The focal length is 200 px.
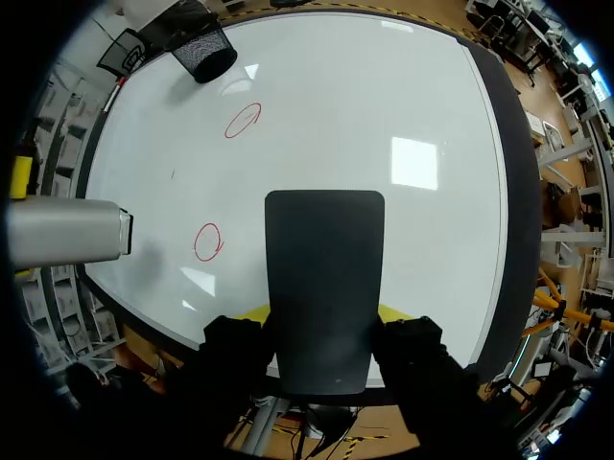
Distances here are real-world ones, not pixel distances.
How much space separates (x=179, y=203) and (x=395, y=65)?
0.346 m

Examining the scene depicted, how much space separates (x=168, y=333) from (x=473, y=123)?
53.9 cm

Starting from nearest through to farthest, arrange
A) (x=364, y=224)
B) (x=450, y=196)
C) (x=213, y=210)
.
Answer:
(x=364, y=224), (x=450, y=196), (x=213, y=210)

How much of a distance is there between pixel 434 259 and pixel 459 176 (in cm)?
10.1

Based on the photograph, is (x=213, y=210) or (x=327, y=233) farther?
(x=213, y=210)

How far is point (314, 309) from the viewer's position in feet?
0.287

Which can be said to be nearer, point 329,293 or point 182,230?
point 329,293

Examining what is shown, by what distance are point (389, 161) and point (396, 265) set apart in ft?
0.357

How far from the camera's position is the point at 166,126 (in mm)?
222

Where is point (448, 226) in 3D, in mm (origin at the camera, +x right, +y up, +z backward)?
(141, 4, -188)

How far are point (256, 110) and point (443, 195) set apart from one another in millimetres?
240

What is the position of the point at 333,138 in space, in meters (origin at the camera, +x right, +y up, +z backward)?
(0.015, 0.098, -0.200)

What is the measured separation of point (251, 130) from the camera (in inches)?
8.20

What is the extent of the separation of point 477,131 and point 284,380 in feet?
1.095

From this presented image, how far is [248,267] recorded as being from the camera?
0.675ft

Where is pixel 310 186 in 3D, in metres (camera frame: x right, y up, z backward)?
(-0.009, 0.045, -0.201)

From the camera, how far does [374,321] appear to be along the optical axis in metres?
0.089

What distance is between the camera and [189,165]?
215mm

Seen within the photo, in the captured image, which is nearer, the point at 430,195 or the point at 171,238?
the point at 430,195

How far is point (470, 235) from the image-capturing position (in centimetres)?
18.6

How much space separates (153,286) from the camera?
8.64 inches

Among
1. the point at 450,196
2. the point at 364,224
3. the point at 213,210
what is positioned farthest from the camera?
the point at 213,210

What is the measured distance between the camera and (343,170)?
0.652 ft
